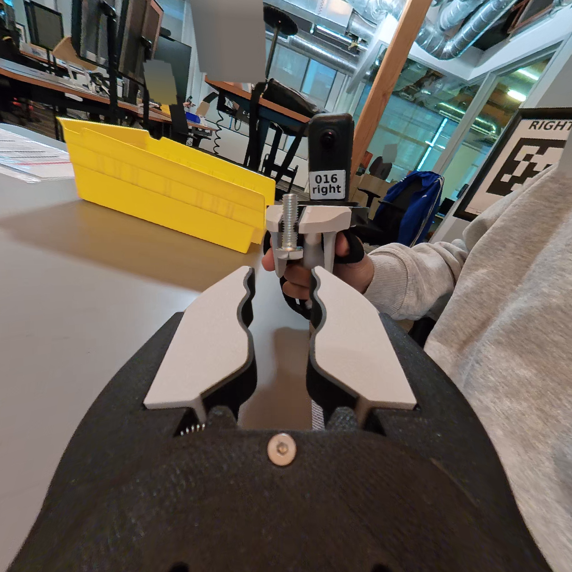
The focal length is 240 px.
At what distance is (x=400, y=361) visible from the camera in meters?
0.073

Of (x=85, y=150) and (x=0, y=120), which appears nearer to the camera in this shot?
(x=85, y=150)

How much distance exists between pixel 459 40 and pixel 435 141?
99.42 inches

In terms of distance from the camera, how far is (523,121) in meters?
0.672

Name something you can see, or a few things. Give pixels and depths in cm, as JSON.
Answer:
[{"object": "grey table", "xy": [77, 309], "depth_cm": 20.2}, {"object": "grey sleeve", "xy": [418, 278], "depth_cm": 32.3}, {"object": "yellow bin", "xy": [155, 179], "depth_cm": 33.9}]

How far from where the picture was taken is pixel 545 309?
193 millimetres

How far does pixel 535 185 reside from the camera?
0.253 metres

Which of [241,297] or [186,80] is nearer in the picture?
[241,297]

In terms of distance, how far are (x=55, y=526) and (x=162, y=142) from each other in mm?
594

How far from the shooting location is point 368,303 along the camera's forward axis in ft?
0.319

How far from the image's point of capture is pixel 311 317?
0.107 meters

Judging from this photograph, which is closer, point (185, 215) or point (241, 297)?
point (241, 297)

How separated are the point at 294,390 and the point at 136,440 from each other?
6.61 inches

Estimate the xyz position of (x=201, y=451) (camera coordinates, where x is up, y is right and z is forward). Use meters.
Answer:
(-0.034, -0.018, 0.050)

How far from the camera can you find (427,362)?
0.240 feet

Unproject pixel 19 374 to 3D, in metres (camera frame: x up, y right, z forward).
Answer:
(-0.055, -0.166, 0.149)

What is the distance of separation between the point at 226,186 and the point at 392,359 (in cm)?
33.0

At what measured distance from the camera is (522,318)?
203 millimetres
